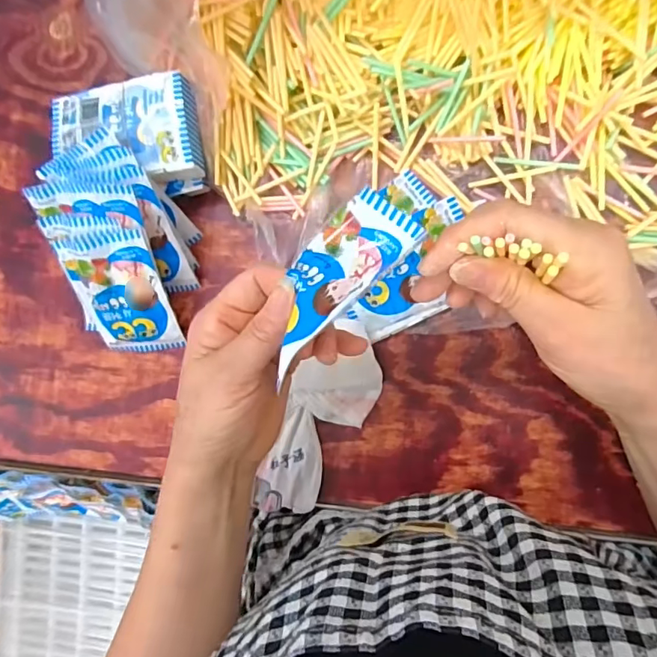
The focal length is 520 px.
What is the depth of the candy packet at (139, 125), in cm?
38.4
